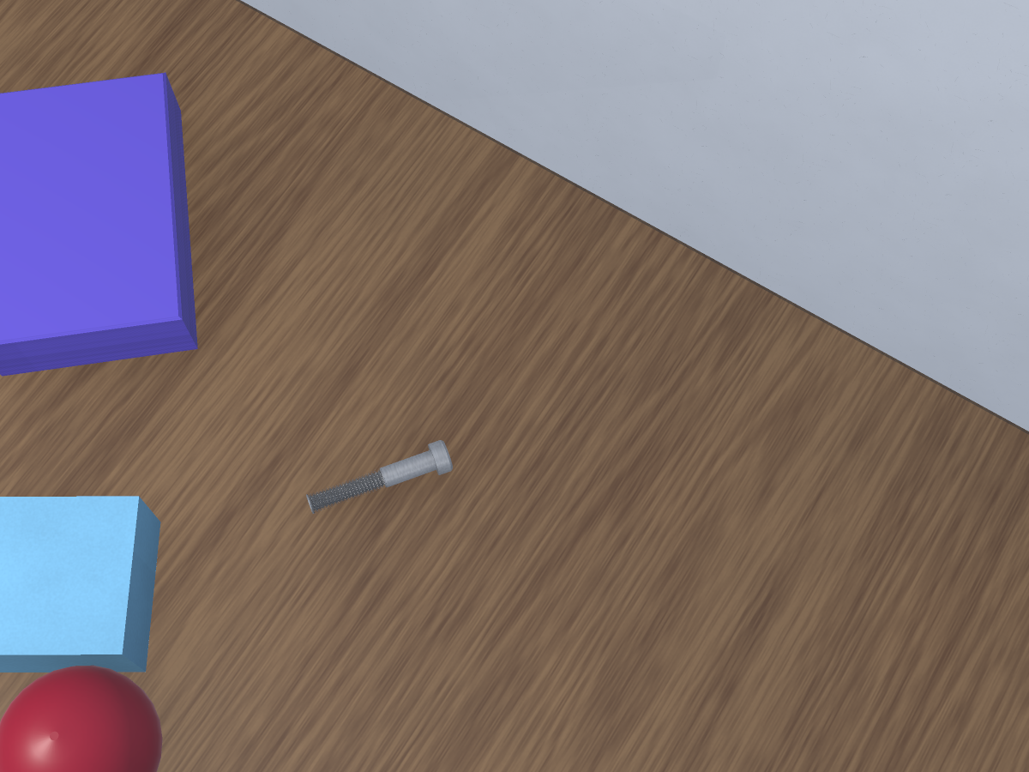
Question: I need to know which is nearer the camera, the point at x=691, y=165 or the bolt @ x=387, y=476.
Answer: the bolt @ x=387, y=476

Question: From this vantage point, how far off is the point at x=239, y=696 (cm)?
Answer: 35.5 centimetres

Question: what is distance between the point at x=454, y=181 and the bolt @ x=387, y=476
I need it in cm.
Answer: 10.1 centimetres

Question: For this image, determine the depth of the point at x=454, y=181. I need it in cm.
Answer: 41.6 centimetres

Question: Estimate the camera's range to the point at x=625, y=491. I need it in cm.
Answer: 37.7 centimetres

